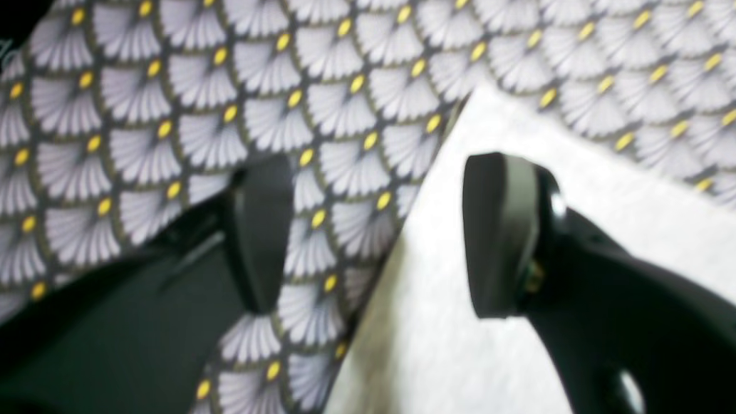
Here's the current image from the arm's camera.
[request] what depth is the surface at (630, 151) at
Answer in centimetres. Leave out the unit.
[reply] 17.2
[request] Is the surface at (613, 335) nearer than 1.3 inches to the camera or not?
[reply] no
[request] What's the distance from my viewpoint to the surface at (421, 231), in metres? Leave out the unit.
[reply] 0.166
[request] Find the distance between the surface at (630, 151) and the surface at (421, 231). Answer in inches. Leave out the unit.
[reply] 4.1
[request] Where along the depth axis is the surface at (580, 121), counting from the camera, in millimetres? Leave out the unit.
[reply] 173
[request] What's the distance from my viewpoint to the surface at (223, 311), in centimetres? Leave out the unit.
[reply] 8.5
